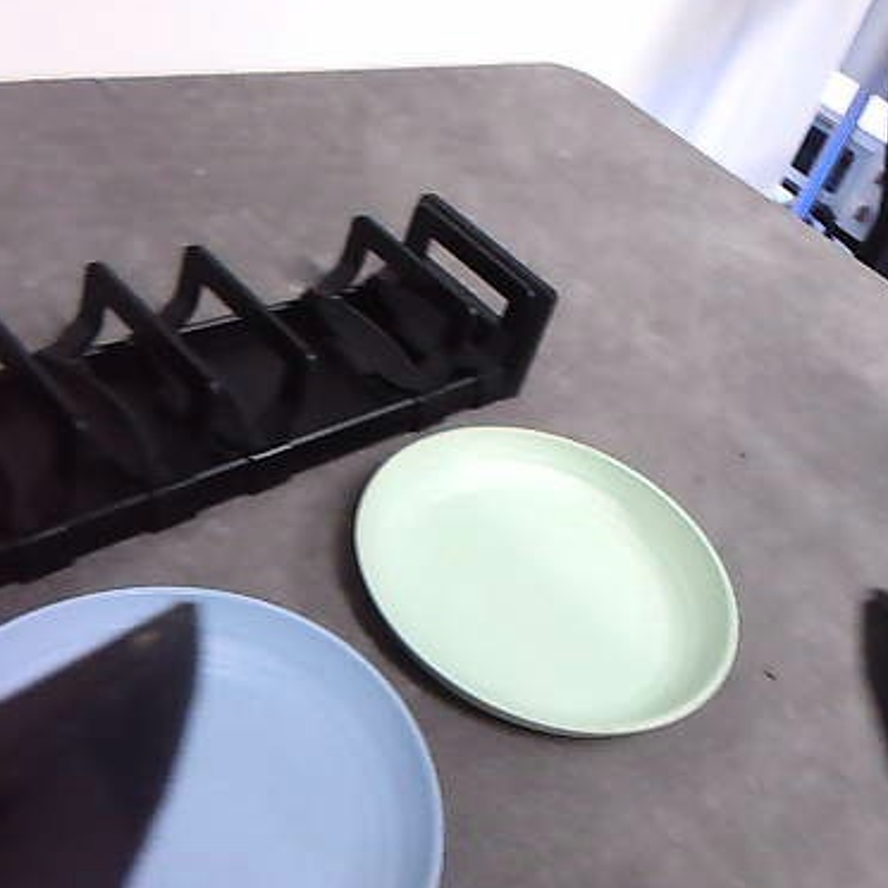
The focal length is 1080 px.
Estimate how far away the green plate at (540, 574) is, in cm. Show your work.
True span ~ 20.2 cm
Edge pixels: (370, 481), (720, 681)
Span in the image = sqrt((720 - 370)**2 + (681 - 481)**2) = 403 px
Depth = focal length * true span / span in the image = 1080 * 20.2 / 403 = 54.1 cm
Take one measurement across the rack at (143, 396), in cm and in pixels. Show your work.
True span ~ 13.2 cm
Edge pixels: (92, 263), (190, 517)
Span in the image = sqrt((190 - 92)**2 + (517 - 263)**2) = 272 px
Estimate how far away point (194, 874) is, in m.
0.392
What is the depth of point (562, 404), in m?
0.696
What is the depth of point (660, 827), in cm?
47.3
